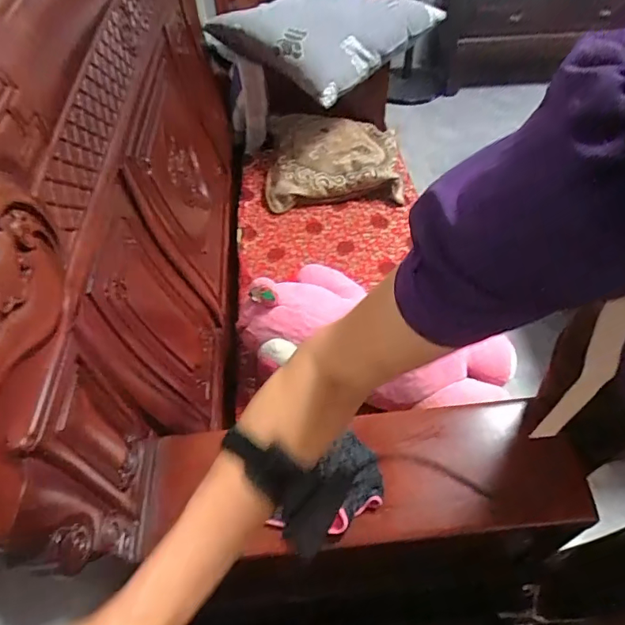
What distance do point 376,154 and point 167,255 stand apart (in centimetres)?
82.1

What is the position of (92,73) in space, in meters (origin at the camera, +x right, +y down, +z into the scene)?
(-0.299, -0.325, 0.645)

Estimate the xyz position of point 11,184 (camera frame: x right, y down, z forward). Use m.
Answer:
(-0.276, -0.117, 0.433)

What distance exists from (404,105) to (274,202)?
138.4 cm

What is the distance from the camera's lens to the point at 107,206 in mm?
632

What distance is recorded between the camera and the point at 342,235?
128.3 cm

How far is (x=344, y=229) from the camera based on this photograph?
1.296 m

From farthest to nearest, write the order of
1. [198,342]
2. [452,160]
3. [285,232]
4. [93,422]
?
1. [452,160]
2. [285,232]
3. [198,342]
4. [93,422]

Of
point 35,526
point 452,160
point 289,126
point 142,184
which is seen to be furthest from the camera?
point 452,160

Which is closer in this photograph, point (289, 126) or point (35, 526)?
point (35, 526)

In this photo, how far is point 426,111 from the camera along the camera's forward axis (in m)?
2.440

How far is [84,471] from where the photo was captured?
494mm

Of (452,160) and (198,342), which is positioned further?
(452,160)

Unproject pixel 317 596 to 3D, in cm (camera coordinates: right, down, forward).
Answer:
(0.9, 50.7, 84.4)

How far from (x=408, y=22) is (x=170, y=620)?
147.7 centimetres

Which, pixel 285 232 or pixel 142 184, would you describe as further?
pixel 285 232

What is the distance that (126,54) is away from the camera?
789 millimetres

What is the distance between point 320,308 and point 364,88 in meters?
0.798

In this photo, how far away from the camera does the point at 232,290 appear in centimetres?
116.4

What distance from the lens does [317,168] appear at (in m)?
1.341

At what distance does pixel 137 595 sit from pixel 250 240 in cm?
106.3

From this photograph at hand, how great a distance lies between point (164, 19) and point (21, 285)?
96.5cm

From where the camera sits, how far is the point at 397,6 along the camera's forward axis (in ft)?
4.324
